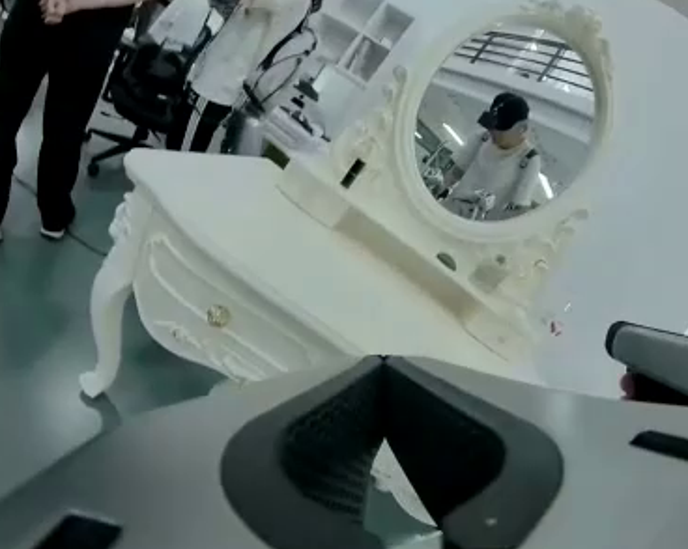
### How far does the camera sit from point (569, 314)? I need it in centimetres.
65.7 centimeters

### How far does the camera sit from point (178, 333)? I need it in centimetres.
45.3 centimeters

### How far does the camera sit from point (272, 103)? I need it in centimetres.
106.4 centimeters

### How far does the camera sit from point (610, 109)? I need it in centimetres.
41.9 centimeters

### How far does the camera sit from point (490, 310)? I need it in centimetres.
58.3 centimeters

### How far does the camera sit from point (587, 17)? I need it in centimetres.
33.2 centimeters

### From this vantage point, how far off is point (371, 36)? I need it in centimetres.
152.7 centimeters

